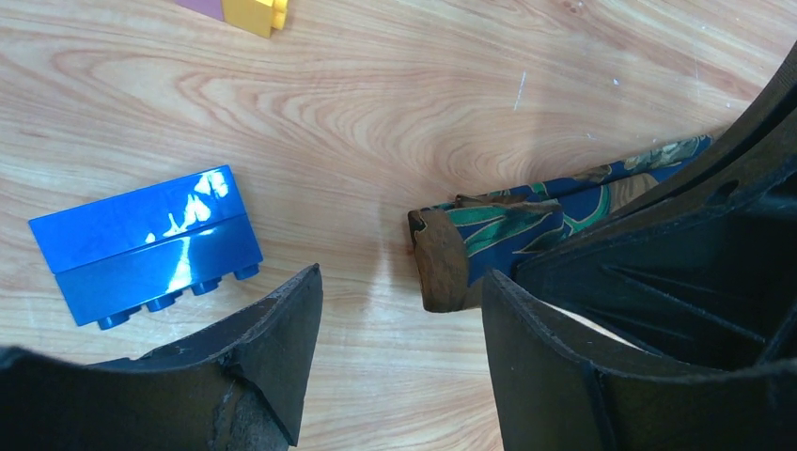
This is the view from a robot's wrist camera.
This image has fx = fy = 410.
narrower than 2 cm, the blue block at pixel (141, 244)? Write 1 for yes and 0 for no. 0
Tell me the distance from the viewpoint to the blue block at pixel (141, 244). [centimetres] It's about 14.1 cm away.
